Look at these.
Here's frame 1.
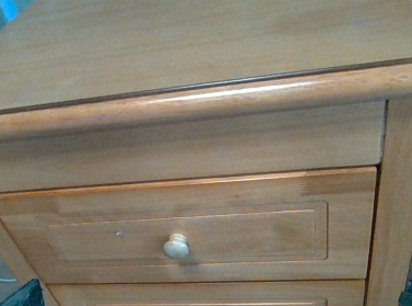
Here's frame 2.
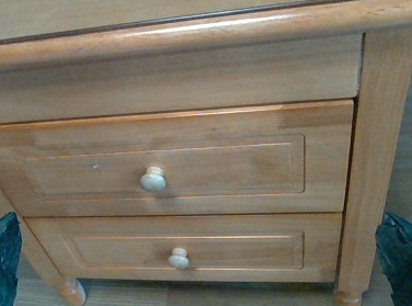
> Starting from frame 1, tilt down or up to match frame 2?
down
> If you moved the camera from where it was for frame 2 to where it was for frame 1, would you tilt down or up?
up
